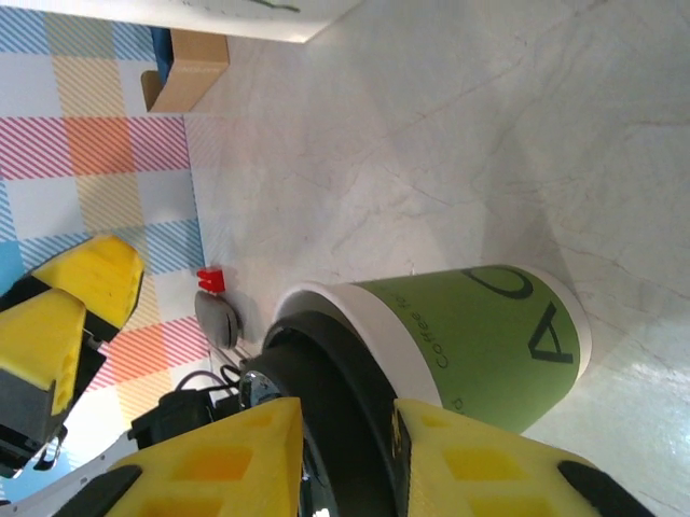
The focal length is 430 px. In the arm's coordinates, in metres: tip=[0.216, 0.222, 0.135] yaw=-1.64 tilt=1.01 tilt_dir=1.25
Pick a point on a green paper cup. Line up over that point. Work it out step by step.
Green paper cup: at (487, 344)
Spot straight below the gripper: (627, 305)
Gap right in the image: about -0.012 m
Gap up in the image: about -0.003 m
Image right, in the arm's axes = (cos(yaw), sin(yaw)) = (cos(-1.64), sin(-1.64)) = (-0.069, -0.998)
Image up, in the arm's axes = (-sin(yaw), cos(yaw)) = (0.998, -0.069)
Move = gap right * image right + gap up * image up = -0.012 * (-0.069, -0.998) + (-0.003) * (0.998, -0.069) = (-0.002, 0.012) m
New position = tip + move = (0.216, 0.222) + (-0.002, 0.012) = (0.214, 0.234) m
Distance to move = sqrt((-0.002)^2 + 0.012^2) = 0.012 m
Lined up already (within 0.02 m)? 0.012 < 0.02, so yes
